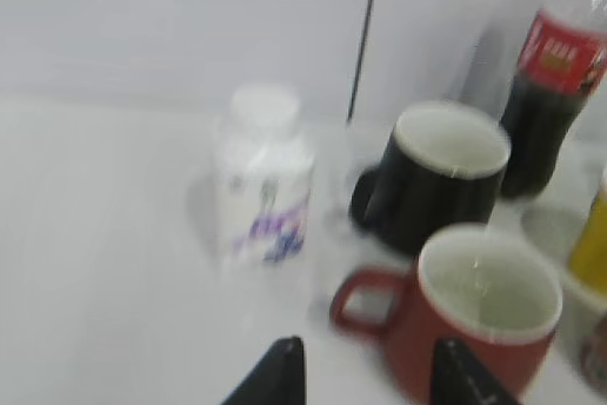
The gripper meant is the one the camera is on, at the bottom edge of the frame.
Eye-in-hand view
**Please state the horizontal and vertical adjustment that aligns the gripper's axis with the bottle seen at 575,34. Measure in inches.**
5.6 inches right, 2.1 inches up

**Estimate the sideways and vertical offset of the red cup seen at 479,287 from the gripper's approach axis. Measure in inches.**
2.8 inches right, 3.4 inches down

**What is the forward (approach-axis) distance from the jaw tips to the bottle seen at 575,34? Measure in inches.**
12.1 inches

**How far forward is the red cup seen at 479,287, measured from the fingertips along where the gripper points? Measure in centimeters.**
21.4 centimeters

